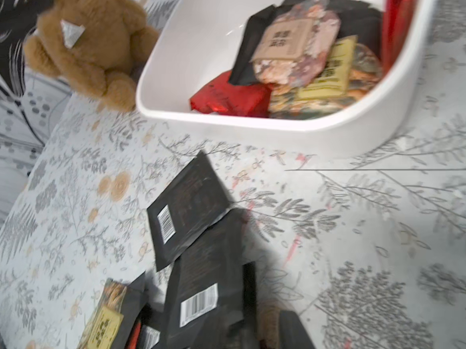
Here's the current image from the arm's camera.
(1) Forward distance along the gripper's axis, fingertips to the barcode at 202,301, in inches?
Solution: Around 2.6 inches
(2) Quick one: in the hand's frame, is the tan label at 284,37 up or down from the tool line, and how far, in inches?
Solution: Up: 3.2 inches
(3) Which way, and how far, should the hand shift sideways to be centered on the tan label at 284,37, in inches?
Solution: Right: 1.0 inches
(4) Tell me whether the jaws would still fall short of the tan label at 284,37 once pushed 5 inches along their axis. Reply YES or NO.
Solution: YES
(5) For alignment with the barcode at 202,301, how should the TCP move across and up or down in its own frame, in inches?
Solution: Left: 1.3 inches, down: 2.7 inches
